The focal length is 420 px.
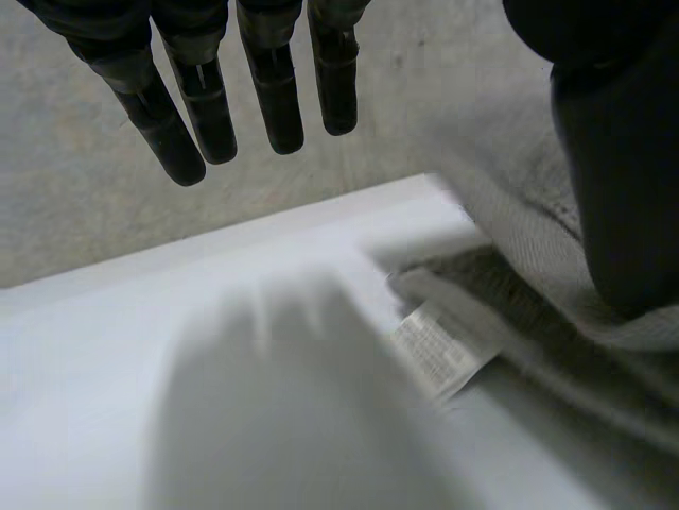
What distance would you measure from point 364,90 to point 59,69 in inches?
13.78

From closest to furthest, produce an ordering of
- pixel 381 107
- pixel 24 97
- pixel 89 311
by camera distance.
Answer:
pixel 89 311 → pixel 24 97 → pixel 381 107

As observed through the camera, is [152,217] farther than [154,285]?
Yes

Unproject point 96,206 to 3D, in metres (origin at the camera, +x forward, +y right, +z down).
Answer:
(0.492, -0.291, -0.062)

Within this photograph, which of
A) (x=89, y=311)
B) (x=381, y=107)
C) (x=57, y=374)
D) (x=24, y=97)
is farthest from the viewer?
(x=381, y=107)

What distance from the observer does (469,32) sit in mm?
561

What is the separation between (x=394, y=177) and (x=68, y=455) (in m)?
0.482

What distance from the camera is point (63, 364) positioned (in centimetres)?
26.9

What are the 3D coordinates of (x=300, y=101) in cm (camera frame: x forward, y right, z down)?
(52.5, -5.0, -19.8)

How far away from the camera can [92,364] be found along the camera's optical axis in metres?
0.262

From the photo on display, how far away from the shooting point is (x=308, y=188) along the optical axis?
555 millimetres

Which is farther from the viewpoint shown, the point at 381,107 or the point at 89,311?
the point at 381,107

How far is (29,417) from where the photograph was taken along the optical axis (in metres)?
0.230

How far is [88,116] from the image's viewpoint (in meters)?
0.468

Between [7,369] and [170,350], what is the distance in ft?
0.404

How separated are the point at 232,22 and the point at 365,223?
0.984 feet

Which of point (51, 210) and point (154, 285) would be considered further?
point (51, 210)

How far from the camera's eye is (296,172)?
1.791 ft

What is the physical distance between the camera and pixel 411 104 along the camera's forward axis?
0.564 meters

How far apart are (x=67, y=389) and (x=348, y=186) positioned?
1.336 feet

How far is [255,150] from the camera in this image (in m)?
0.525

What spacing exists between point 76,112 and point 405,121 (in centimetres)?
40.0

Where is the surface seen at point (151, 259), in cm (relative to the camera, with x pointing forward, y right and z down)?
(45.7, -20.9, 0.1)
